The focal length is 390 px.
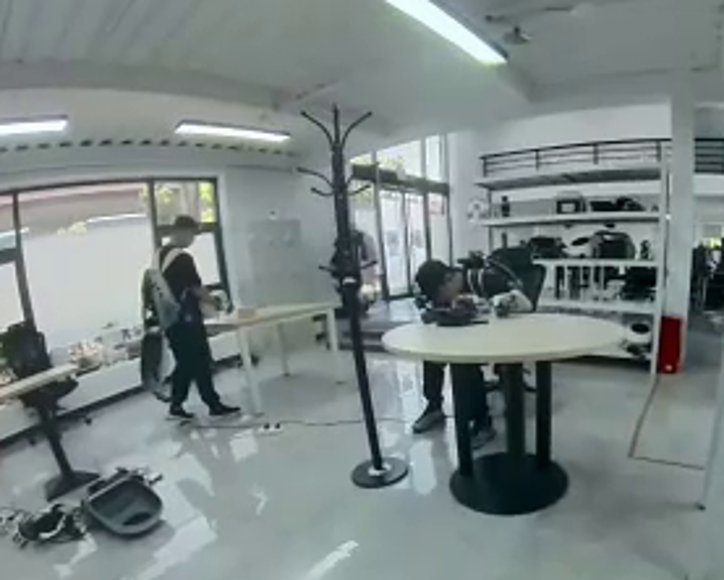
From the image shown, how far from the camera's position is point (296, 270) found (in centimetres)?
565.5

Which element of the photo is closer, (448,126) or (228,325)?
(228,325)

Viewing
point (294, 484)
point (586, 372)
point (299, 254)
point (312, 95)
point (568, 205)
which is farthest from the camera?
point (299, 254)

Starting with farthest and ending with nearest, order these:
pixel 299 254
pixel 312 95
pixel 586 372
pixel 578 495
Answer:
pixel 299 254, pixel 312 95, pixel 586 372, pixel 578 495

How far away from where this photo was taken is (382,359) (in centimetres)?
427.7

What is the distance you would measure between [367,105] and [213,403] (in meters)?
3.19

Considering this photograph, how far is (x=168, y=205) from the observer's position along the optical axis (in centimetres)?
519.4

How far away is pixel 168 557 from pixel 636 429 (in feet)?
7.91

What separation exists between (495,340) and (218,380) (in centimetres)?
391.5

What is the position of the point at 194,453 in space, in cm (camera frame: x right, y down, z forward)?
(-114.0, 97.5, 251.4)

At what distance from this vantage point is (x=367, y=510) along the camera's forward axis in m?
1.51

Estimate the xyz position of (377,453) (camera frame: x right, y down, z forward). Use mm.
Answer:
(44, 759, 1796)

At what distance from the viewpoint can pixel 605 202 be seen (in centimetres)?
298.2

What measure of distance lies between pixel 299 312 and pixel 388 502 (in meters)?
2.11

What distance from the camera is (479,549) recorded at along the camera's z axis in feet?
3.64

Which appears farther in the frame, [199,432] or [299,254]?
[299,254]

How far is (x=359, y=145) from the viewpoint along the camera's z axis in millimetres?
5149

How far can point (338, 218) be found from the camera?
5.809 ft

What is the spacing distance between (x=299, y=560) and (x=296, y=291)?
4485mm

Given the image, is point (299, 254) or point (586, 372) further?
point (299, 254)

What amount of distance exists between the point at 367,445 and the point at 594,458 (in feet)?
4.14

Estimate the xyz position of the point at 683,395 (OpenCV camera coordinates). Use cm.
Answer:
(217.9, 61.4, 205.0)

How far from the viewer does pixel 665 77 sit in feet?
9.15
